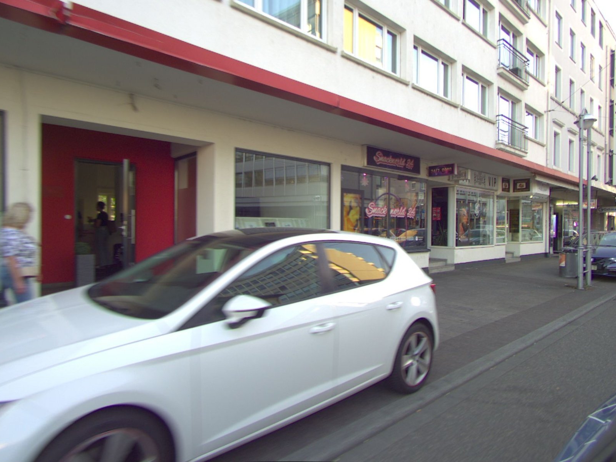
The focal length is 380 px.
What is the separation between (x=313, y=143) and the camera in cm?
836

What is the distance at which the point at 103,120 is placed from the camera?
18.0 feet

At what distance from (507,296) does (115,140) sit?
8697 millimetres

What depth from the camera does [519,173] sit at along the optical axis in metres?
15.3

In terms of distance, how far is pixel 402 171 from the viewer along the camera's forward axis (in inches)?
421

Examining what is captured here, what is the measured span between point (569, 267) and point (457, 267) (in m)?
3.46

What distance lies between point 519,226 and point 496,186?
3542 mm

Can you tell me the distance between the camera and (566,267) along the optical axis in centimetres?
988

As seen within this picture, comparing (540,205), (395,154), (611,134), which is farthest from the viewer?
(611,134)

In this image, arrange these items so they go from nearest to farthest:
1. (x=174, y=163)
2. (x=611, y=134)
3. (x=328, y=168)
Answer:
(x=174, y=163)
(x=328, y=168)
(x=611, y=134)

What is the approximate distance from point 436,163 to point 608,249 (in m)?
5.62

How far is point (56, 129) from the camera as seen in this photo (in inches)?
264

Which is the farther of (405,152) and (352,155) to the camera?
(405,152)

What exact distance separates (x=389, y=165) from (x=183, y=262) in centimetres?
822

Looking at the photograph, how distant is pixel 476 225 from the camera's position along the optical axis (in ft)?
50.7

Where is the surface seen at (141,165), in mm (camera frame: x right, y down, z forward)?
(-3427, -1295, 7734)

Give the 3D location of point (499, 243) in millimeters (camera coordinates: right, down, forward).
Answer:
(7458, 457, 15255)

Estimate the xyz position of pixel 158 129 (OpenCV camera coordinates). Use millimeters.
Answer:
(-2417, -1581, 6047)

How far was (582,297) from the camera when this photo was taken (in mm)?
8416

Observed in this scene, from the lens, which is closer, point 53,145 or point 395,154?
point 53,145

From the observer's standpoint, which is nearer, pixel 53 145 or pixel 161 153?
pixel 53 145

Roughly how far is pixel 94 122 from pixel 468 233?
13605 millimetres

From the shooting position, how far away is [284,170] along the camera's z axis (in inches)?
400
